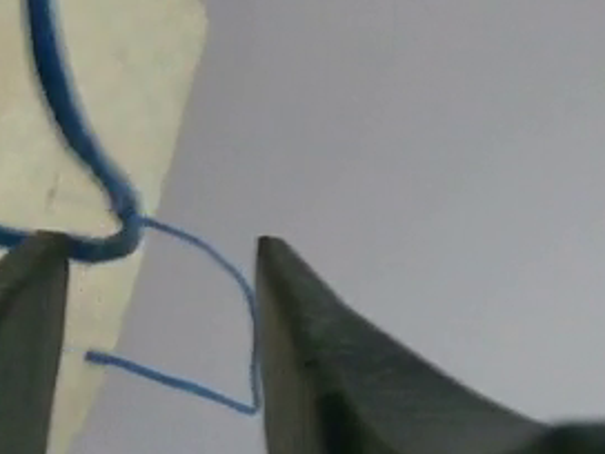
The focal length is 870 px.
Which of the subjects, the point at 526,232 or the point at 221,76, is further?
the point at 526,232

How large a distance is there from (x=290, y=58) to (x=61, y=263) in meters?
0.350

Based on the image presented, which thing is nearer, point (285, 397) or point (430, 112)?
point (285, 397)

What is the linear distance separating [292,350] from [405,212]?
0.476 m

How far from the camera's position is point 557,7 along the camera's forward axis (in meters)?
0.406

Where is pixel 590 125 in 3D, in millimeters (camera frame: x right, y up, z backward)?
(148, 53, -467)

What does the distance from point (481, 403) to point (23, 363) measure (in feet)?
0.193

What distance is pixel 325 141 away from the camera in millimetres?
524

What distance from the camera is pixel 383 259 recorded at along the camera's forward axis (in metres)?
0.619

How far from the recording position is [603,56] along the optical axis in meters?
0.426

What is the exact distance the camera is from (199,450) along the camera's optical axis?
3.443ft

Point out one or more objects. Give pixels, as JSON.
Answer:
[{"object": "thin blue cord handle", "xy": [41, 7]}]

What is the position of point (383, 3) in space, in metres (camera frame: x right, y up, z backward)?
(0.039, 0.109, -0.425)

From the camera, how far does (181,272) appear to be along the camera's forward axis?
0.704m

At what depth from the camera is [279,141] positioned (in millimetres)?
533

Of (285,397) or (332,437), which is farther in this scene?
(285,397)

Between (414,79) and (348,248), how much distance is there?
18.2 cm

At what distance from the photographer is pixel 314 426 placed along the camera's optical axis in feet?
0.256
